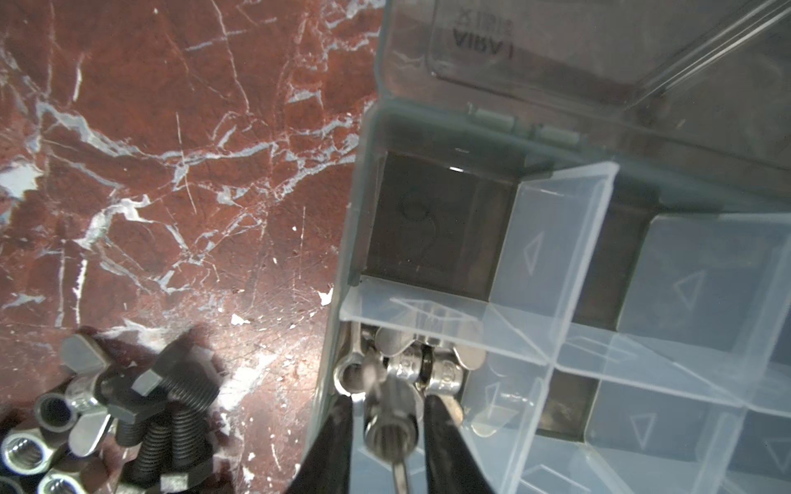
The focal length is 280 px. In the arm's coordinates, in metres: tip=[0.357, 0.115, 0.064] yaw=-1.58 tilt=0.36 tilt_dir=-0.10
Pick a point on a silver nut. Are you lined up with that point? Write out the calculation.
Silver nut: pixel (75, 476)
Spot straight below the gripper: (386, 360)
Gap right in the picture ≈ -0.160 m
Gap up in the picture ≈ -0.066 m
Picture right, in the arm's axes = (cos(yaw), sin(yaw)) = (cos(-1.58), sin(-1.58)) = (-0.009, -1.000)
Picture up, in the arm's axes = (-sin(yaw), cos(yaw)) = (1.000, -0.009)
Move = gap right × picture right + gap up × picture up = -0.160 × (-0.009, -1.000) + (-0.066) × (1.000, -0.009) = (-0.065, 0.161) m
New position = tip + move = (0.357, 0.115) + (-0.065, 0.161) = (0.292, 0.276) m
Length of the move = √((-0.065)² + 0.161²) = 0.174 m
Lined up (within 0.02 m)? 0.174 ≥ 0.02, so no
